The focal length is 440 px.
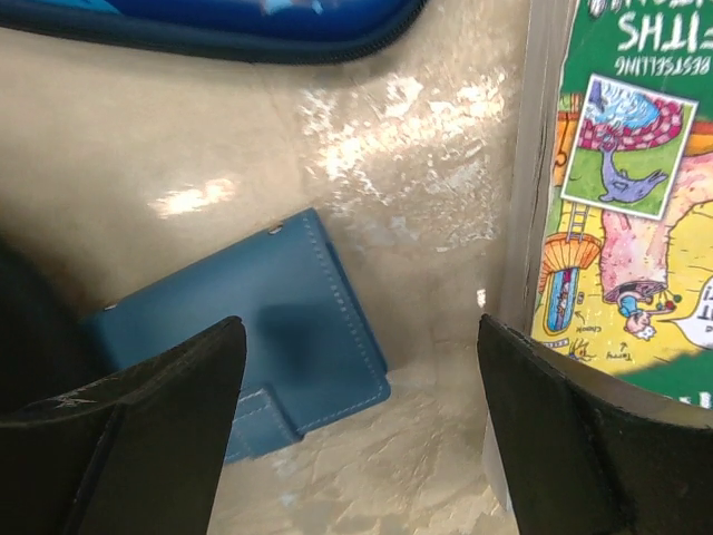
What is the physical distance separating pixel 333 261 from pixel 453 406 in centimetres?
8.3

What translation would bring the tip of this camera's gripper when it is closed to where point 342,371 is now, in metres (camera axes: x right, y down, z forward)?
(-0.007, 0.019, 0.017)

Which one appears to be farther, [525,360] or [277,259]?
[277,259]

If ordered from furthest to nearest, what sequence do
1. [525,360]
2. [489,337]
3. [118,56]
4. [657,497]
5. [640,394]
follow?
[118,56], [489,337], [525,360], [640,394], [657,497]

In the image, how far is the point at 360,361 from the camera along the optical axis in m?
0.165

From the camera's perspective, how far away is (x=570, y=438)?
0.083 meters

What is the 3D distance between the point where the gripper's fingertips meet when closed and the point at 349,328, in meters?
0.013

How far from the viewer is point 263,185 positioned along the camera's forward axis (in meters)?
0.175

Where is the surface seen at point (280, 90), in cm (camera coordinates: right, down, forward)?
(-3.3, -7.1, 16.9)

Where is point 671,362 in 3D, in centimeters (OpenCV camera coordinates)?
(10.7, 3.1, 15.2)

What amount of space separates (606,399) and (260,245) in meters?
0.119

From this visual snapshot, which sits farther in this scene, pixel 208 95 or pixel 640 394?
pixel 208 95

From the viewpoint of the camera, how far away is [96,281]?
185 mm

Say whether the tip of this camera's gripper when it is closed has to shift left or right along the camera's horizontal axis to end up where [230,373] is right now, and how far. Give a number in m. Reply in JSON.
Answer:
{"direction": "left", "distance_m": 0.039}

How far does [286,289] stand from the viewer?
0.520 feet

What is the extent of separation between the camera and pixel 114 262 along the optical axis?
183 millimetres

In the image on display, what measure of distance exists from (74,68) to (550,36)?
0.177 meters

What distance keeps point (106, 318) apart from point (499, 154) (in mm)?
161

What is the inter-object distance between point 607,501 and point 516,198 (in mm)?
118

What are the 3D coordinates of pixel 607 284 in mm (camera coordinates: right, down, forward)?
(83, 3, 148)

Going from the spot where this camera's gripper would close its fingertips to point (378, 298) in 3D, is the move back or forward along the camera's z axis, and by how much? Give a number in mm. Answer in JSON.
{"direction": "forward", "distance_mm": 31}

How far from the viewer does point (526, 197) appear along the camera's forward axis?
0.156m

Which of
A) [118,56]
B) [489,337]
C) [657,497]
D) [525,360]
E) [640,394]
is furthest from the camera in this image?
[118,56]

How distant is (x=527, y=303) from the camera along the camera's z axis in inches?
5.85

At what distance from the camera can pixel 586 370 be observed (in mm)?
95

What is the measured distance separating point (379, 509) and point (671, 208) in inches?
6.61

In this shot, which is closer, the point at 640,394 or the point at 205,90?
the point at 640,394
